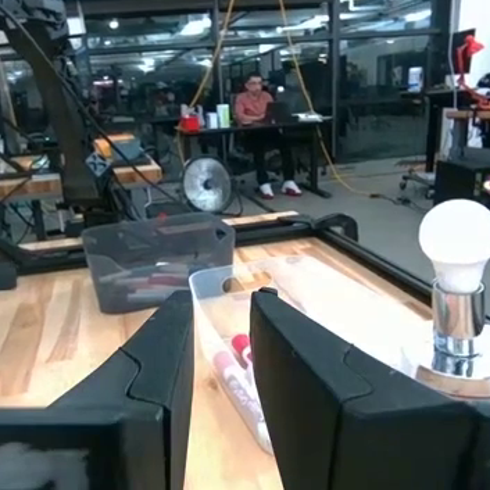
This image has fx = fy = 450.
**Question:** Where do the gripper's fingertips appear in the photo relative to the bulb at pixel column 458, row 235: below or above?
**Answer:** The gripper's fingertips appear below the bulb at pixel column 458, row 235 in the photo.

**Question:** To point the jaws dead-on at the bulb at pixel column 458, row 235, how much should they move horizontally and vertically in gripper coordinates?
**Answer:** The gripper should go 20.5 centimetres to the right and 6.9 centimetres down.

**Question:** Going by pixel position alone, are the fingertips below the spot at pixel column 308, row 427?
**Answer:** No.

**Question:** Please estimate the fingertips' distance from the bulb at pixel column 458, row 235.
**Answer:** Estimated at 32.2 centimetres.

